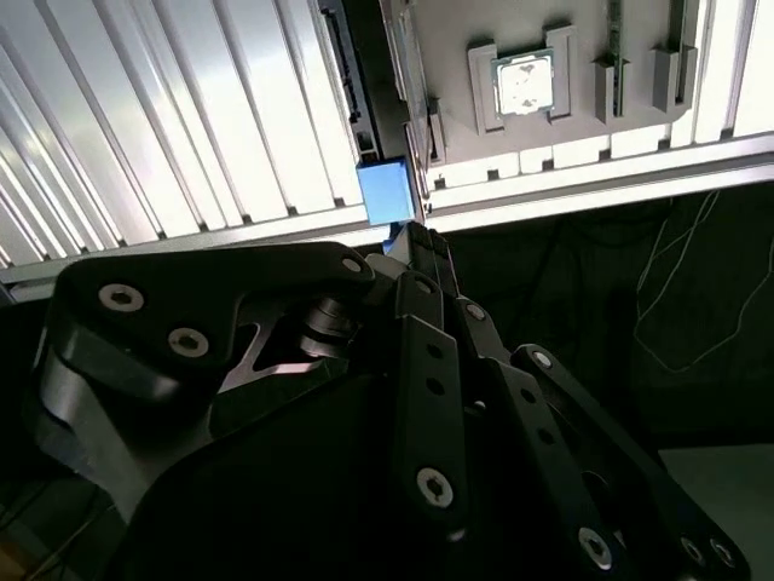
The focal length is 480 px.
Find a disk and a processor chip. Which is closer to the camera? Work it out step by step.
Disk: pixel (383, 193), depth: about 20.0 cm
Processor chip: pixel (527, 85), depth: about 30.0 cm
Compare the depths: 20.0 < 30.0
Closer: disk
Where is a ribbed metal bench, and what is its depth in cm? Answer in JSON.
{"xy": [183, 121], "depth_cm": 34.9}
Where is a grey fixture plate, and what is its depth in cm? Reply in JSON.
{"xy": [461, 32], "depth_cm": 29.6}
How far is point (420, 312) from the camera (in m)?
0.112
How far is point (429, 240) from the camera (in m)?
0.159
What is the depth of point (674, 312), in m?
1.382
